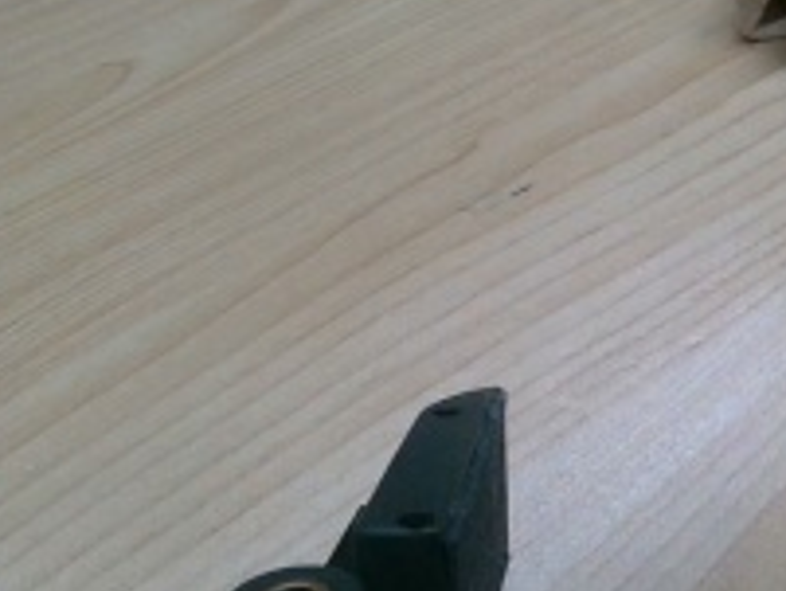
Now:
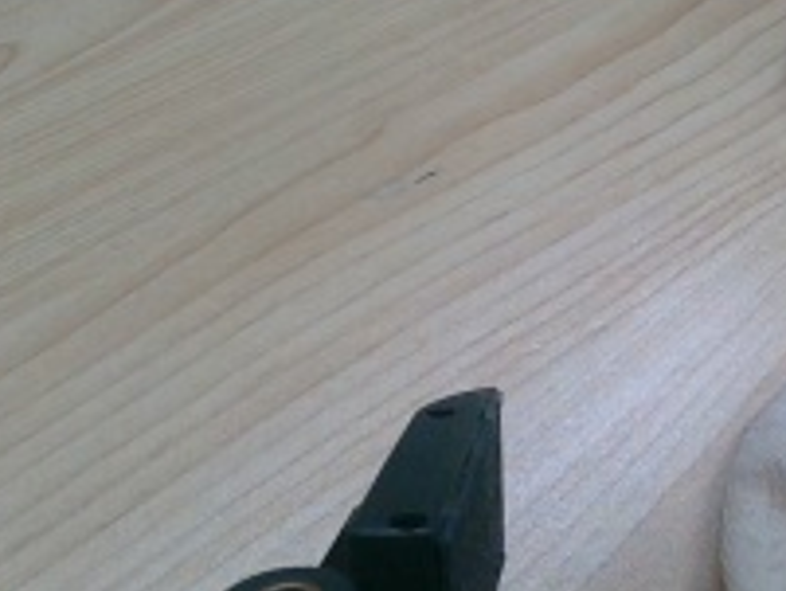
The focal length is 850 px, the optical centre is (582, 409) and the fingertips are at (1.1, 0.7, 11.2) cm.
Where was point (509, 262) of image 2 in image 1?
[603, 277]
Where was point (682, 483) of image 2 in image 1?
[778, 502]
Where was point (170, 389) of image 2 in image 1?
[277, 396]
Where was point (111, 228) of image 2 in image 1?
[220, 239]
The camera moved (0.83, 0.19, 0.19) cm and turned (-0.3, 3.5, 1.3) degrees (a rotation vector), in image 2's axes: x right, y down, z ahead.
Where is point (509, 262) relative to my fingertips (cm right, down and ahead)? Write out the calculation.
Match in image 1: (603, 277)
Lens distortion: small
Corrected for the turn = (603, 277) rotated by (0.3, -3.5, -1.3) degrees = (548, 273)
Parallax in x = 548 - 509 = 39 px
Pixels from centre = 548 - 582 = -34 px
Depth = (focal length · move right - pixels from centre · move ahead) / parallax = (850 · 0.83 - (-34) · 0.19) / 39 = (705.5 - (-6.46)) / 39 = 711.96 / 39 = 18.3 cm
Right of the camera = (x - centre x) · depth / focal length = (509 - 582) · 18.3 / 850 = -1.6 cm
Down from the camera = (y - centre y) · depth / focal length = (262 - 409) · 18.3 / 850 = -3.2 cm
From the fingertips = (right, down, depth) - fingertips = (-1.6, -3.2, 18.3) - (1.1, 0.7, 11.2) = (-2.7, -3.9, 7.1) cm
Would the fingertips close on that exact spot? no
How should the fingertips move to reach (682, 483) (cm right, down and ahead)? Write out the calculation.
Match in image 1: (778, 502)
Lens distortion: small
Corrected for the turn = (778, 502) rotated by (0.3, -3.5, -1.3) degrees = (726, 493)
Parallax in x = 726 - 682 = 44 px
Pixels from centre = 726 - 582 = 144 px
Depth = (focal length · move right - pixels from centre · move ahead) / parallax = (850 · 0.83 - 144 · 0.19) / 44 = (705.5 - 27.36) / 44 = 678.14 / 44 = 15.4 cm
Right of the camera = (x - centre x) · depth / focal length = (682 - 582) · 15.4 / 850 = 1.8 cm
Down from the camera = (y - centre y) · depth / focal length = (483 - 409) · 15.4 / 850 = 1.3 cm
From the fingertips = (right, down, depth) - fingertips = (1.8, 1.3, 15.4) - (1.1, 0.7, 11.2) = (0.7, 0.6, 4.2) cm
Would the fingertips close on that exact spot? no
